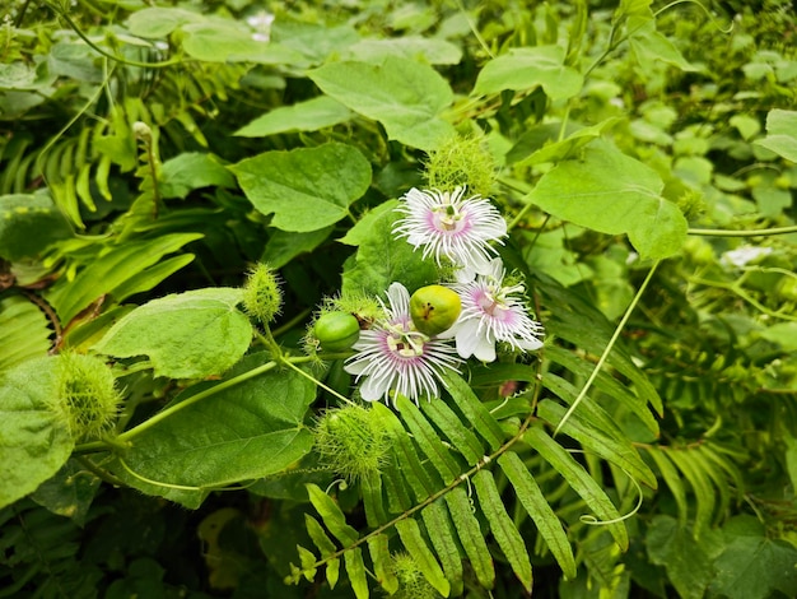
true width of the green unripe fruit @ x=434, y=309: 19 mm
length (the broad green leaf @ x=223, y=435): 85 mm
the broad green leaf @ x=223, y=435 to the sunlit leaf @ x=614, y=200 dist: 203 mm
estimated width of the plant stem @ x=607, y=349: 2 mm
